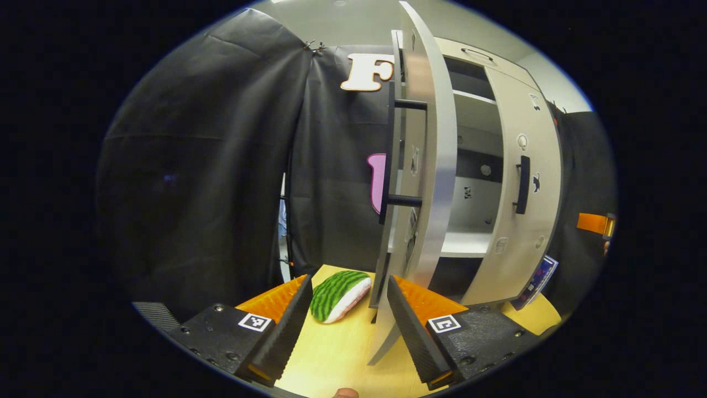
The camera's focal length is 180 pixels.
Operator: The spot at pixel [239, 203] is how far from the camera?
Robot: 42.6cm
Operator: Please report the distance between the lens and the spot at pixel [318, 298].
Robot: 43.1cm
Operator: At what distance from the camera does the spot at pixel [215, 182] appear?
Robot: 33.7cm
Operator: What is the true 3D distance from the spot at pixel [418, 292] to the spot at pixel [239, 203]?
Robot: 49.1cm
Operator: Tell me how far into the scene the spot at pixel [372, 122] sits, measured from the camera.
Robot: 61.4cm
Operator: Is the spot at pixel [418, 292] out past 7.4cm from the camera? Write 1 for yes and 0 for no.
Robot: 1
